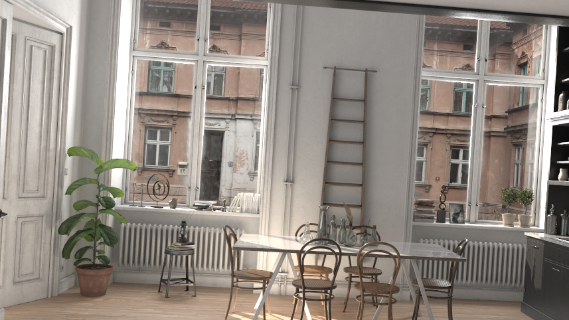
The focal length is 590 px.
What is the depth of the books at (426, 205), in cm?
759.2
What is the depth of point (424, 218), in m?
7.569
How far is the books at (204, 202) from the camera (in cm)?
741.6
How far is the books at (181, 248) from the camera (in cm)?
685.4
